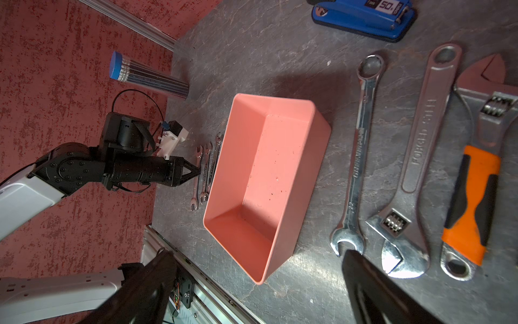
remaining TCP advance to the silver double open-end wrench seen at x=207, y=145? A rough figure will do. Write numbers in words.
four hundred five millimetres
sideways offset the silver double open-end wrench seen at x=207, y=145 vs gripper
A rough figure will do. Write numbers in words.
one hundred thirty-seven millimetres left
